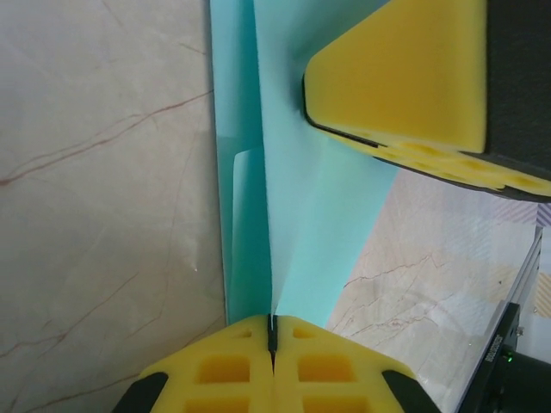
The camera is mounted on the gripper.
How far does the surface at (335, 260) lie from the point of view of this shot?
about 119 millimeters
Which one is more distant from the lens: the surface at (548, 262) or the surface at (285, 76)?
the surface at (548, 262)
Estimate the camera's range to the surface at (164, 213).
about 73 millimeters
What's the range from the camera to the surface at (170, 154)?
about 72 millimeters
